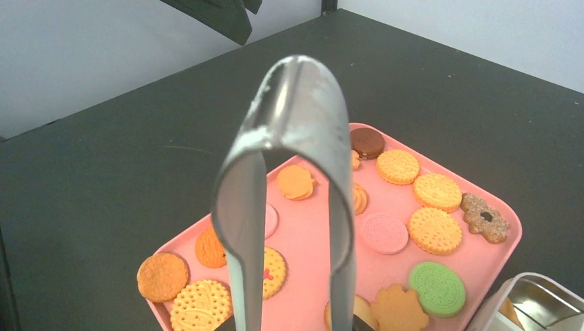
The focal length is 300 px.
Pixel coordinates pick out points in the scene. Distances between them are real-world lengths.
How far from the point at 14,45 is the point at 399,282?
0.565 metres

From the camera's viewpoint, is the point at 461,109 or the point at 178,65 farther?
the point at 178,65

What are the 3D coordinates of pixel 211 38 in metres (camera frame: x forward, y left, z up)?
(0.581, 0.150, 0.249)

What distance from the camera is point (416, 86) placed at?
461 millimetres

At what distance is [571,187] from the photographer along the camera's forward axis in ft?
1.045

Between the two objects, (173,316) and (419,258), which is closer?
(173,316)

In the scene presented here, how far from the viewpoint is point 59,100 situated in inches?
18.71

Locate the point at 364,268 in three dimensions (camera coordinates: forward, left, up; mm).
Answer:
(262, -67, -90)

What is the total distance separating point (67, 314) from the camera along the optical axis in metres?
0.245

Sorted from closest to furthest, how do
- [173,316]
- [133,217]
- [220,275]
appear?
[173,316]
[220,275]
[133,217]

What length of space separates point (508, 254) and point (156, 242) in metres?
0.321

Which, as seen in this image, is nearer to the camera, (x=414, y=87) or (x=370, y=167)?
(x=370, y=167)

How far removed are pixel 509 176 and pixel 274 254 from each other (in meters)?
0.278

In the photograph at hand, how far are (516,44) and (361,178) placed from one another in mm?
403

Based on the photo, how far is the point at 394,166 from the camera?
329 mm

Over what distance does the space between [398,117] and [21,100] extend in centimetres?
55.6

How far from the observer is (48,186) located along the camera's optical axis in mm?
343

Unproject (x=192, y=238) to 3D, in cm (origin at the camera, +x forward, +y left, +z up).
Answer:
(28.7, 9.3, -6.9)

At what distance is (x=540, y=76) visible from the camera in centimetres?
49.1

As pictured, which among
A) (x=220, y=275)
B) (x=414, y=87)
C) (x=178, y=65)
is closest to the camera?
(x=220, y=275)

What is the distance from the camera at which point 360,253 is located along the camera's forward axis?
0.893ft

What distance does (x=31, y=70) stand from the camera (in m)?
0.434

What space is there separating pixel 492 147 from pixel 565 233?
12.0 centimetres
